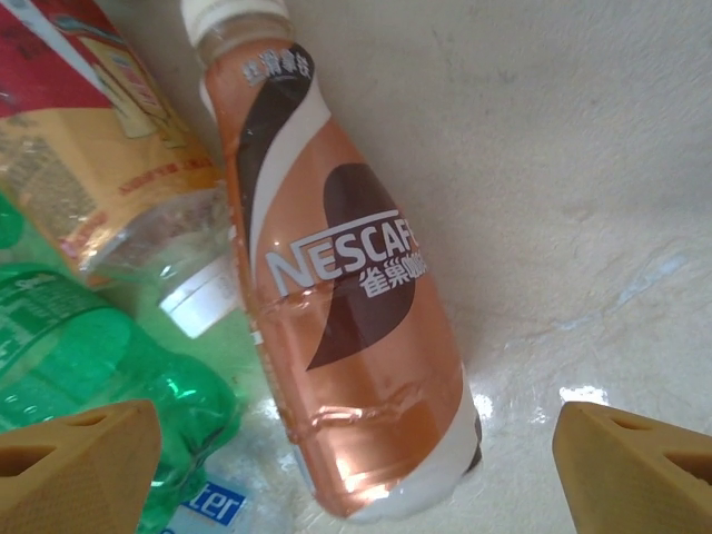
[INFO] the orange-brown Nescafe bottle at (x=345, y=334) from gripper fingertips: 0.9 in
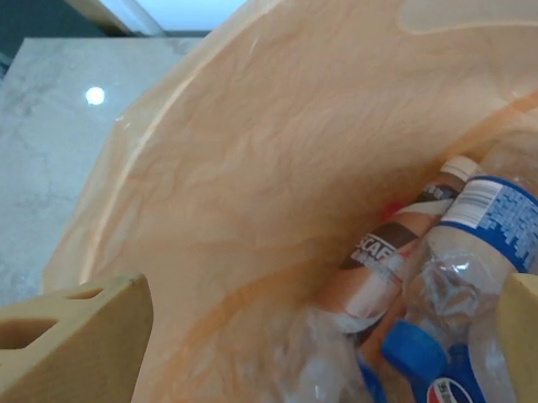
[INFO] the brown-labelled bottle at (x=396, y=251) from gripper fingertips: 7.4 in
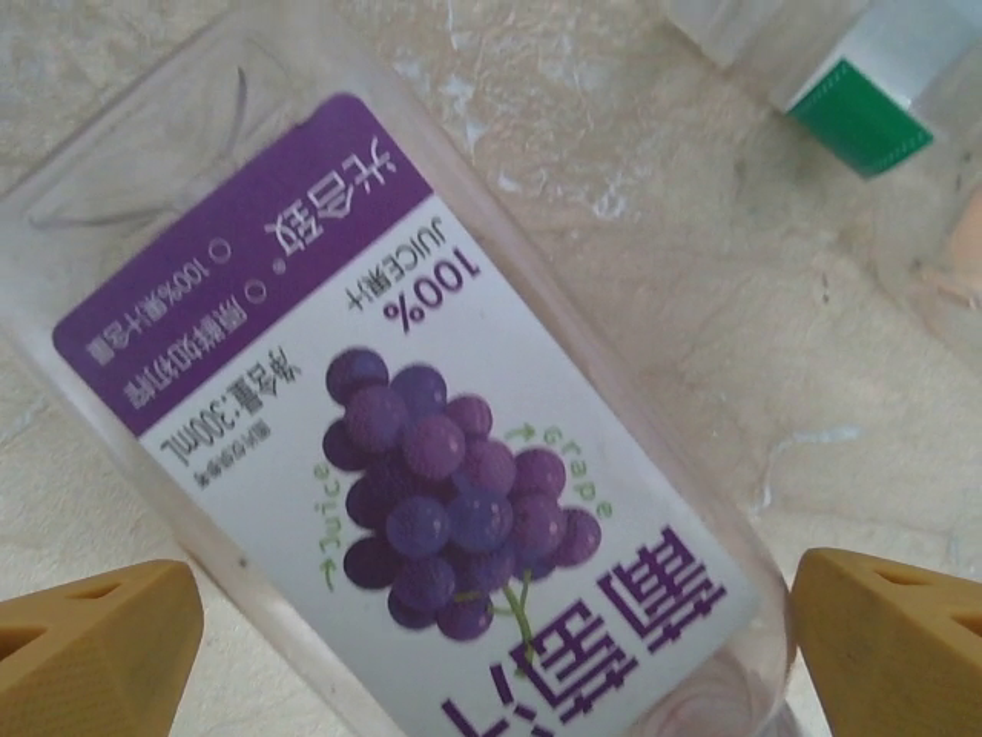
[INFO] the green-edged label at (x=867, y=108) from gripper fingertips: 3.8 in
